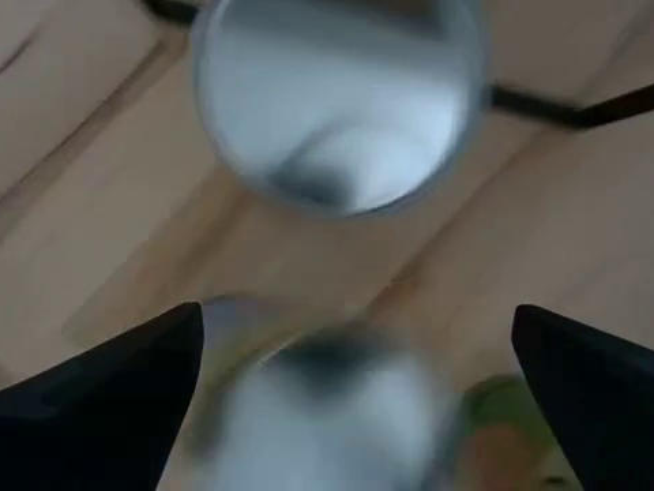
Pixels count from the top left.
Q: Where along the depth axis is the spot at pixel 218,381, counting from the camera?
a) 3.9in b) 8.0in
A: b)
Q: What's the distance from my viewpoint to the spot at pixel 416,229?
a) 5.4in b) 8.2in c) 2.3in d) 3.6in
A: b)
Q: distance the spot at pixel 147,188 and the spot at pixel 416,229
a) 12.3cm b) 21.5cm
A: a)
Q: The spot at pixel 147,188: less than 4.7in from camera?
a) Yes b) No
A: b)
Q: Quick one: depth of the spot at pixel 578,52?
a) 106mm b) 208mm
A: b)
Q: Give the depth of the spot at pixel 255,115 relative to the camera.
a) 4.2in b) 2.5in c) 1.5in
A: a)
